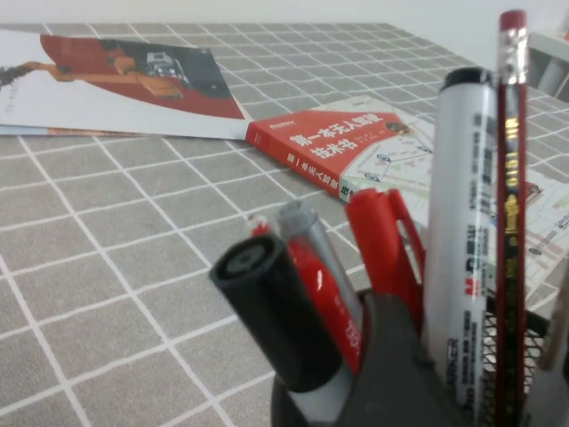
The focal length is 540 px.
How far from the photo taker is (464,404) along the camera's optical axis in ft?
0.36

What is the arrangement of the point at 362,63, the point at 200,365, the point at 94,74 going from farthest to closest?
the point at 362,63, the point at 94,74, the point at 200,365

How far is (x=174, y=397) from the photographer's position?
232 mm

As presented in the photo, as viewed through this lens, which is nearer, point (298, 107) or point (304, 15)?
point (298, 107)

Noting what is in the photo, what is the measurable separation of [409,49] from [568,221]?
46.6cm

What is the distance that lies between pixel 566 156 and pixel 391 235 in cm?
50.3

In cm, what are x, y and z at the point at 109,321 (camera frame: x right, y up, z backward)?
(-8.1, -4.9, -26.1)

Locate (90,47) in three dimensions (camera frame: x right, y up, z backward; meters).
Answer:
(-0.192, 0.176, -0.553)

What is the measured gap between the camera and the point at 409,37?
84.3cm

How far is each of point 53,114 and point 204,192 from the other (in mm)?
146

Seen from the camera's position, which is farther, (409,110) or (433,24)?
(433,24)

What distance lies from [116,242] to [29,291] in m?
0.06

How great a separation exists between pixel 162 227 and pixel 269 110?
0.22 meters

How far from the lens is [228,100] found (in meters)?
0.51

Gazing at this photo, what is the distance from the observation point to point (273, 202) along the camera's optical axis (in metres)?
0.38

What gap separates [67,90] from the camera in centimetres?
46.0

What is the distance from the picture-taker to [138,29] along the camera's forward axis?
0.63 meters

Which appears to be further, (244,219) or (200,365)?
(244,219)

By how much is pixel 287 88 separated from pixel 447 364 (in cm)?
48.6

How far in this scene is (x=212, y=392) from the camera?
0.24 m

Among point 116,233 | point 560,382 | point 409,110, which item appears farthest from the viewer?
point 409,110

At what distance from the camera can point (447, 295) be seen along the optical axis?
112mm

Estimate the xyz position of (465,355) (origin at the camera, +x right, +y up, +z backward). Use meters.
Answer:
(0.038, -0.027, -0.111)
